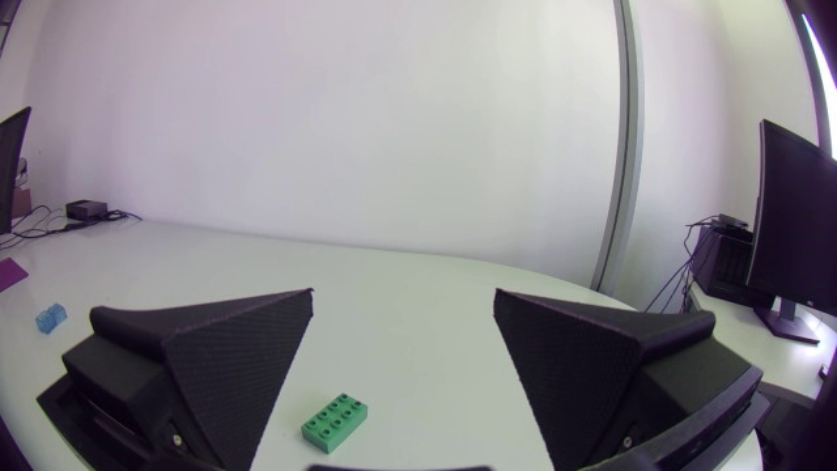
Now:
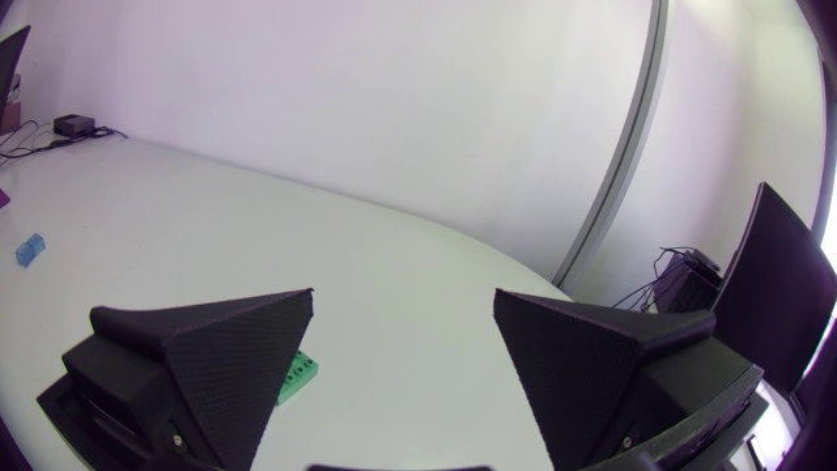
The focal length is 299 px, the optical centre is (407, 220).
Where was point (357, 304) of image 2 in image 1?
[399, 343]
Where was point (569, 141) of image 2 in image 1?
[573, 147]
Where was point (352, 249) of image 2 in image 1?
[384, 294]
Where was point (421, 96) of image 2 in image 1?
[422, 135]
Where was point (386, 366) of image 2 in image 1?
[440, 398]
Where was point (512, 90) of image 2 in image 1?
[506, 111]
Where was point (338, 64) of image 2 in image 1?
[336, 120]
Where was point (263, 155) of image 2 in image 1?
[279, 220]
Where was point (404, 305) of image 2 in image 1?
[447, 337]
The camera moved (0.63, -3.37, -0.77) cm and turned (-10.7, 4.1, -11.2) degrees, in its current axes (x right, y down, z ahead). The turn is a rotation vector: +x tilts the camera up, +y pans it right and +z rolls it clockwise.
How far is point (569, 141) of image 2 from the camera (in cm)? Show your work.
Same point in image 1: (573, 147)
Lens distortion: too large to triangulate
Estimated depth: about 78.0 cm
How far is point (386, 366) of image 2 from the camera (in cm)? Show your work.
Same point in image 1: (440, 398)
Lens distortion: too large to triangulate
Estimated depth: about 32.8 cm
